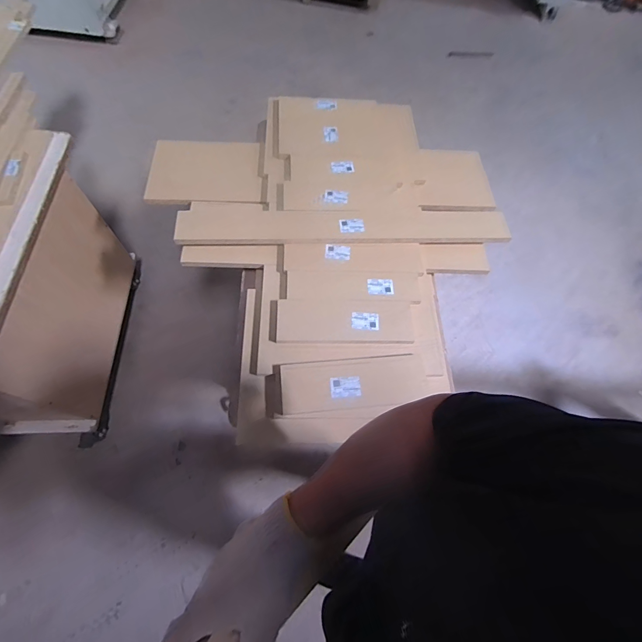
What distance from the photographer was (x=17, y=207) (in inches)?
33.09

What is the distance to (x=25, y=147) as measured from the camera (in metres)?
0.91

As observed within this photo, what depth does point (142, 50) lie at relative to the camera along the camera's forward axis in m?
1.86

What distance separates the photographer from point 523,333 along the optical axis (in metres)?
1.41

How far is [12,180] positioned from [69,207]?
0.13 metres

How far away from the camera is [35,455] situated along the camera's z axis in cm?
109.5

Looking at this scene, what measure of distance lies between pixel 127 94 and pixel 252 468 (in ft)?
6.60

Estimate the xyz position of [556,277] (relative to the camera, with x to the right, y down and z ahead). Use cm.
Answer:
(101.9, -18.6, 145.9)

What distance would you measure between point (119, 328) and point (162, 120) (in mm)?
1335

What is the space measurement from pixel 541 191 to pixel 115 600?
2.43m

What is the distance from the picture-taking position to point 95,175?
1673 millimetres

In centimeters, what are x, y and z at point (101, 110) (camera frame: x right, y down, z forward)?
(-112.8, -107.9, 173.2)

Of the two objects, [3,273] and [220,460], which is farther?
[220,460]

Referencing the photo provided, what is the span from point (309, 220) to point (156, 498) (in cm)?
103.5

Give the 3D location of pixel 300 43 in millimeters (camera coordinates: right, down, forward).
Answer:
(-131, -1749, 2129)

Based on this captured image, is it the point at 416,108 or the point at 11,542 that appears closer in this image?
the point at 11,542

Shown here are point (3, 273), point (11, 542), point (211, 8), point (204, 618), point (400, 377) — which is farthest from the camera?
point (211, 8)

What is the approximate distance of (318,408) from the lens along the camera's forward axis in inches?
25.85

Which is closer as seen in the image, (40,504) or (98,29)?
(40,504)

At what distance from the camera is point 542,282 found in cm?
145.8

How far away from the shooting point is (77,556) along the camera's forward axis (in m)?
1.04

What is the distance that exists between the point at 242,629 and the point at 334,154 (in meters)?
0.95

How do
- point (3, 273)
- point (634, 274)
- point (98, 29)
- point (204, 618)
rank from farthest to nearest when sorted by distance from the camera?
1. point (98, 29)
2. point (634, 274)
3. point (3, 273)
4. point (204, 618)
